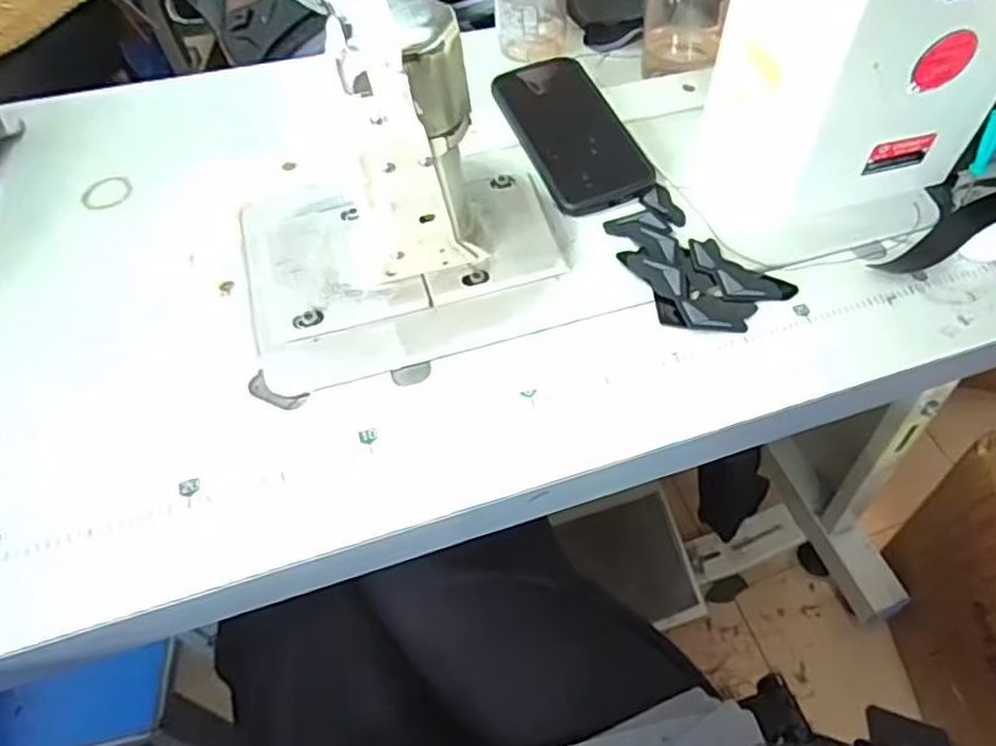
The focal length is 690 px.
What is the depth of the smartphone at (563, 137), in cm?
55.6
